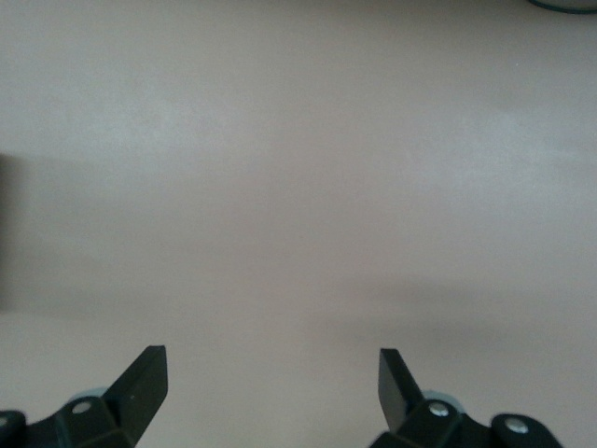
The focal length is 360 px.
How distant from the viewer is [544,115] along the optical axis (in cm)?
55.8

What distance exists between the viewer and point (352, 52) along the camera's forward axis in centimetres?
54.5

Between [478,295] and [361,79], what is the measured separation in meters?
0.39

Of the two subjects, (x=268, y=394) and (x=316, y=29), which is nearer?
(x=316, y=29)

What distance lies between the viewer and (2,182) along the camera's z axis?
550 mm

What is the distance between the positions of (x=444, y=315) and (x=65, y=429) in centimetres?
57.8

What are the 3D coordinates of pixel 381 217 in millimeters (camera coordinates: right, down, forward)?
(127, -13, 572)

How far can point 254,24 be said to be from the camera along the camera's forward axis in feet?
1.77

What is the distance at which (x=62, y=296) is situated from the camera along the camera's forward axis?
569mm

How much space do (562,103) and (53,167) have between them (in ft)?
2.60

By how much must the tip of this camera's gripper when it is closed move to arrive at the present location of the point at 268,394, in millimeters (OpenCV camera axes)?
(-43, 219, 429)

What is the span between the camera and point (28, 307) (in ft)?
1.87

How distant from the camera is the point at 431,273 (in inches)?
22.83

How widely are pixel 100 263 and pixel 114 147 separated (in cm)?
18.4

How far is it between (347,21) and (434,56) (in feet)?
0.47

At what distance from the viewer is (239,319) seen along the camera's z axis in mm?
581

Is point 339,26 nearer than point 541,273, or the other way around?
point 339,26

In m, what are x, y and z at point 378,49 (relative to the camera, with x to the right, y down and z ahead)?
(0.118, -0.267, 0.546)

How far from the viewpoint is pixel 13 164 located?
548mm

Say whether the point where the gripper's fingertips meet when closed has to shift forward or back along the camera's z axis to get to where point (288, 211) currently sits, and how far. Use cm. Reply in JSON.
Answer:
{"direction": "forward", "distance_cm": 40.3}

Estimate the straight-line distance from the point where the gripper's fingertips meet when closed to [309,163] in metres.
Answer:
0.43

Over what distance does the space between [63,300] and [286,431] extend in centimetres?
42.0

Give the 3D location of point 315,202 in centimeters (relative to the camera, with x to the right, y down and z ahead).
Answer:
(2.3, -3.7, 56.6)

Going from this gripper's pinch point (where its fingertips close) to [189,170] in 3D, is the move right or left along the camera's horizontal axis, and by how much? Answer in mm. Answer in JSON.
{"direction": "left", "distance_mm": 161}
